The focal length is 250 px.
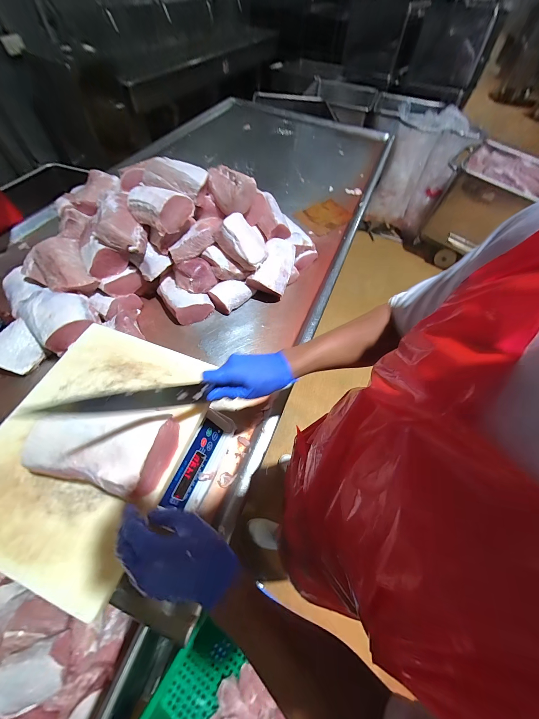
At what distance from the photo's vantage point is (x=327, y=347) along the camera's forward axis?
16.29 inches

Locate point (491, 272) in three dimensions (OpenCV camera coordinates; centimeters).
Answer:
(18.1, -7.1, 20.7)

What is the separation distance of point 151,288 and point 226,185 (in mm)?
383

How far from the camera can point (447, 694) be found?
0.385 ft

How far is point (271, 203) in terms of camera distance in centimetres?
81.6

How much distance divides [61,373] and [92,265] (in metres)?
0.340

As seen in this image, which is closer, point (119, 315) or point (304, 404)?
point (119, 315)

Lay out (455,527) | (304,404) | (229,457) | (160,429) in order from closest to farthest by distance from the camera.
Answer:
(455,527), (160,429), (229,457), (304,404)

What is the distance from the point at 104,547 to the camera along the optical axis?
352 mm

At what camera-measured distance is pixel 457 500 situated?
0.473 feet

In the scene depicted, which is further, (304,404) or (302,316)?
(304,404)

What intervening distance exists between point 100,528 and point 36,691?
659 millimetres

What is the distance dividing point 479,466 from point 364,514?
3.64 inches

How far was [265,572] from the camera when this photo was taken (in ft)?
3.810

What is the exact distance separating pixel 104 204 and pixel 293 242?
0.544 metres

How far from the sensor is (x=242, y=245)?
0.722 metres

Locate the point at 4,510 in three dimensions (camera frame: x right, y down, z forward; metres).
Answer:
(-0.388, 0.221, 0.372)

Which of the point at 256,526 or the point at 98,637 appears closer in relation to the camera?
the point at 98,637

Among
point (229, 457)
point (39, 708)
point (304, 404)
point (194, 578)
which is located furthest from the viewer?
point (304, 404)

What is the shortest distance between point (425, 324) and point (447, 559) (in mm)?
181

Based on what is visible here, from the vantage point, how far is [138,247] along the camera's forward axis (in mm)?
678

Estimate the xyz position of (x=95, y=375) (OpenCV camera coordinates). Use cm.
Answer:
(-32.8, 3.0, 47.7)

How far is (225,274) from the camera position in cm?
75.8
